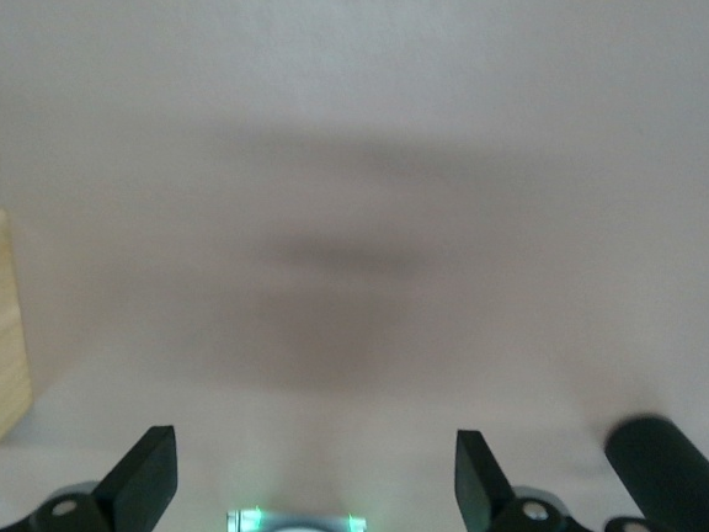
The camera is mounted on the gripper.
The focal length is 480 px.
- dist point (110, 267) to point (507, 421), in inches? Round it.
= 20
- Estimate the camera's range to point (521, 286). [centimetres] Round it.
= 53
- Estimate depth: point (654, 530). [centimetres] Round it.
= 9
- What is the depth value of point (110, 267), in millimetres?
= 516
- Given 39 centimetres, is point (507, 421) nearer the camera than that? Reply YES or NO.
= NO
